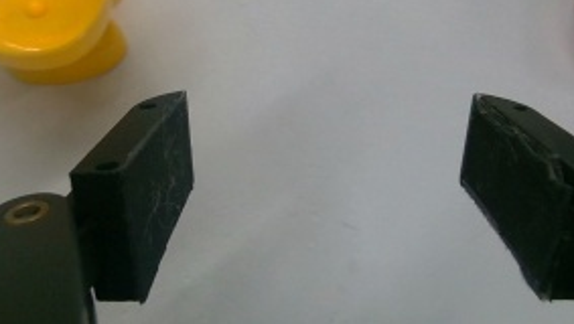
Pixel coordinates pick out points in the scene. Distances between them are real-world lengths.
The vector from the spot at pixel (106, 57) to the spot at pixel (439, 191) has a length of 15.8 cm.
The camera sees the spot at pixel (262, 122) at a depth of 19.8 cm.
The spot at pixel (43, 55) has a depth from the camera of 14.8 cm.
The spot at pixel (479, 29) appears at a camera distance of 23.7 cm.
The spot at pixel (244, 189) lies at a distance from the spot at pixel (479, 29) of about 15.9 cm.
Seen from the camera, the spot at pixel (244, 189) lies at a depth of 18.6 cm.
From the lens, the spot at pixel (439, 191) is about 19.8 cm away.
